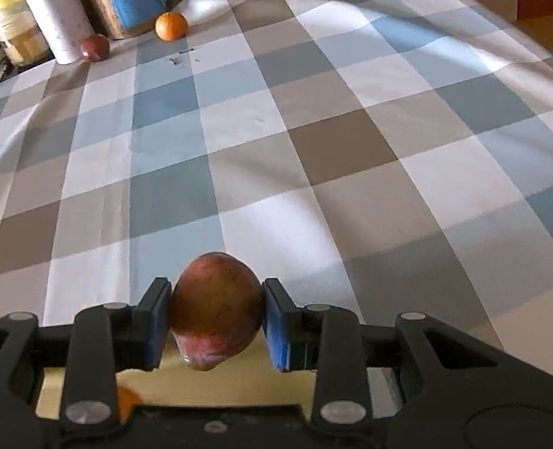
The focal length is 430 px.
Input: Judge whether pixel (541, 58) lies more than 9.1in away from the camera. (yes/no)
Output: yes
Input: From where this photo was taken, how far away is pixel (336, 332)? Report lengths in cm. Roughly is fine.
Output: approximately 9cm
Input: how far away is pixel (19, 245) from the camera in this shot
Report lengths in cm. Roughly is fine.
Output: approximately 30cm
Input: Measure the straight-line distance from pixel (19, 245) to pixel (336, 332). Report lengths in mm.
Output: approximately 301mm
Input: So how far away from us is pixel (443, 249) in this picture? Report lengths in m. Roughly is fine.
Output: approximately 0.24m
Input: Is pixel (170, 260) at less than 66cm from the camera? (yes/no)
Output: yes
